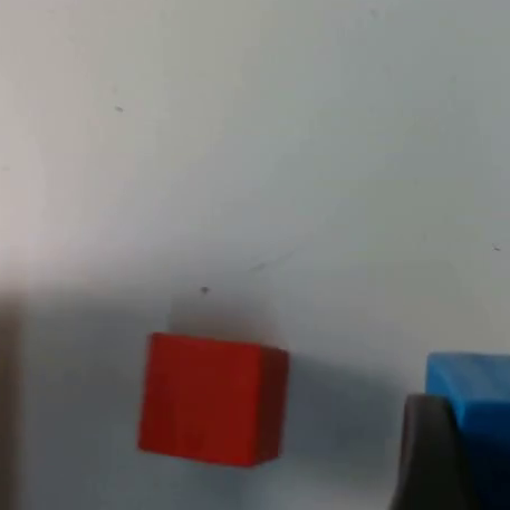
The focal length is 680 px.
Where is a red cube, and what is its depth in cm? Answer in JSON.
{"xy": [215, 393], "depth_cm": 27.8}
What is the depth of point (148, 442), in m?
0.280
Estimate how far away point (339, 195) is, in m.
0.335
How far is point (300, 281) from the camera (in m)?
0.331
